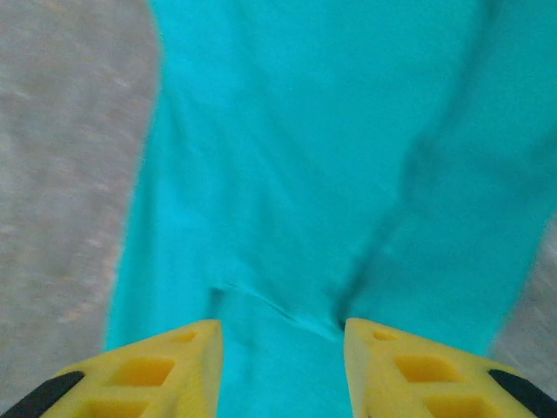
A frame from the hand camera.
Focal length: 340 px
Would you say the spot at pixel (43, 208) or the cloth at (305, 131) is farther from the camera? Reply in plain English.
The spot at pixel (43, 208) is further.
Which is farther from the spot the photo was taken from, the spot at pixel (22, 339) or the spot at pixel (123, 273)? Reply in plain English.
My answer is the spot at pixel (22, 339).
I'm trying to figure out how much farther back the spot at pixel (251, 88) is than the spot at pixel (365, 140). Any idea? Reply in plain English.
by 1.0 in
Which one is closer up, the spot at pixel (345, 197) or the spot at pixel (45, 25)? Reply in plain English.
The spot at pixel (345, 197) is the nearer one.
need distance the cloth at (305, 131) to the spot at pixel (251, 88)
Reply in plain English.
roughly 1.6 in
